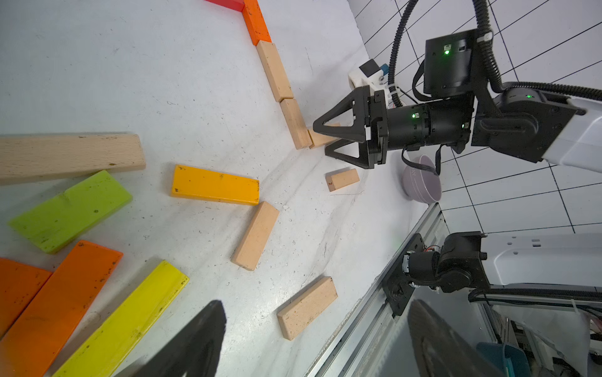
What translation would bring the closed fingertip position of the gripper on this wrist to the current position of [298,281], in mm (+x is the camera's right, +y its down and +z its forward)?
(-18, 66, 190)

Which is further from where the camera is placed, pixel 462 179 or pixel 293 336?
pixel 462 179

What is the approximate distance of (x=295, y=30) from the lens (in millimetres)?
411

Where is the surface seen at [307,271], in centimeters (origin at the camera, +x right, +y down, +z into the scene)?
(-0.5, 10.9, 29.9)

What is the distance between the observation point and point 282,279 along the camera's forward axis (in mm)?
271

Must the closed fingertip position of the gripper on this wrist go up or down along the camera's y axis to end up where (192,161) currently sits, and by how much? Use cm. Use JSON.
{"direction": "up", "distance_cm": 7.9}

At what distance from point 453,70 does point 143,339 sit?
0.391 meters

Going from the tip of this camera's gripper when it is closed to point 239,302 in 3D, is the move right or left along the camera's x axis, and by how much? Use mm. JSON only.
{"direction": "left", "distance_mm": 79}

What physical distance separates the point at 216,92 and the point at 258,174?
11.3 cm

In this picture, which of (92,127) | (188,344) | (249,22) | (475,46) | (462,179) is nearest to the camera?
(188,344)

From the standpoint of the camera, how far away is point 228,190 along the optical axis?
0.785ft

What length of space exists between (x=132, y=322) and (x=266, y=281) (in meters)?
0.126

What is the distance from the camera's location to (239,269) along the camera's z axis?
24.0cm

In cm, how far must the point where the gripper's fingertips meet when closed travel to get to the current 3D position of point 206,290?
16.7

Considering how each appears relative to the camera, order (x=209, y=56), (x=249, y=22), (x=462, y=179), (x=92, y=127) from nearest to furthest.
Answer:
(x=92, y=127)
(x=209, y=56)
(x=249, y=22)
(x=462, y=179)

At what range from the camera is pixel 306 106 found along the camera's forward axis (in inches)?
14.98

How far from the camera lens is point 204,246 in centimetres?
22.3

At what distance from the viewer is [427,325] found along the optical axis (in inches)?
3.08

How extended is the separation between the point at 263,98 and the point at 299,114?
60 millimetres

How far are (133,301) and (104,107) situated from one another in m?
0.165

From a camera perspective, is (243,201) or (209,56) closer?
(243,201)

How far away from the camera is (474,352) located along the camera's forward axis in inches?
2.62

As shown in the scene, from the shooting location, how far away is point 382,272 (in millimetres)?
412

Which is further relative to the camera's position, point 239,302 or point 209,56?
point 209,56

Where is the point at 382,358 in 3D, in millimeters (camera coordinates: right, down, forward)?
(117, 265, 353)

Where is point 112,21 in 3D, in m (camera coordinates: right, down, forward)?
(-0.204, -0.161, 0.217)

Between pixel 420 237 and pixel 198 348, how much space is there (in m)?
0.551
